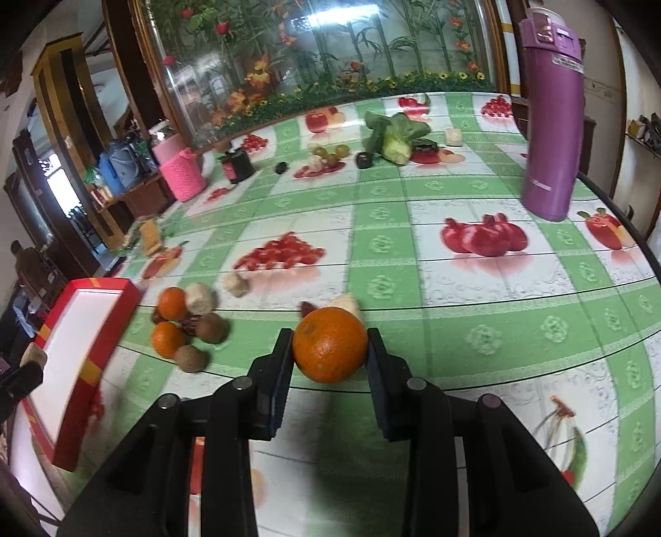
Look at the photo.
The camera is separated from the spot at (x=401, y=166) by 13 in.
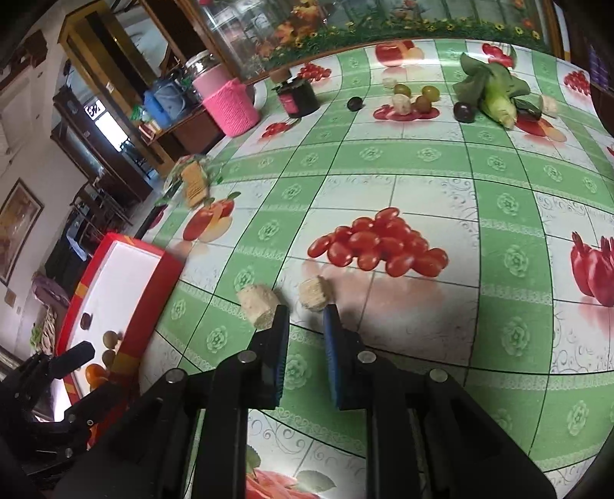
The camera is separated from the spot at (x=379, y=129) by 9 in.
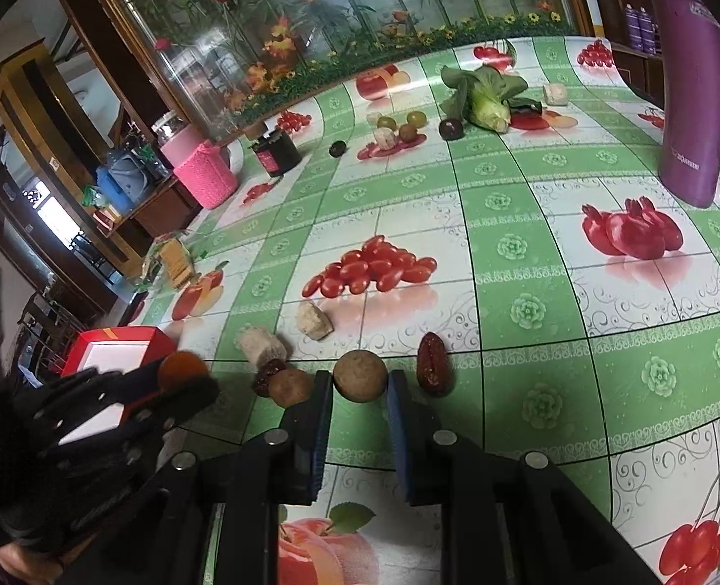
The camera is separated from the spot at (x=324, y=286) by 8 in.
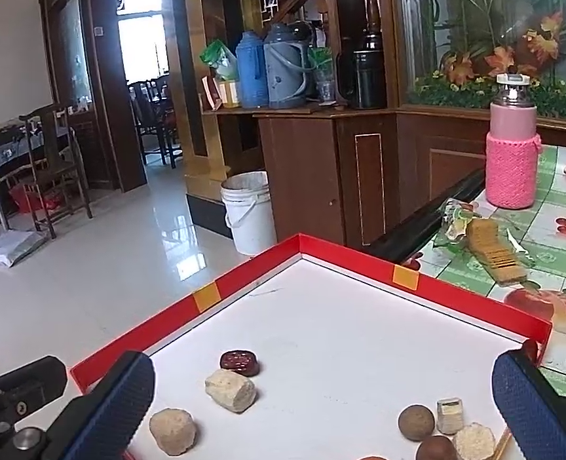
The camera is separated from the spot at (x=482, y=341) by 11 in.
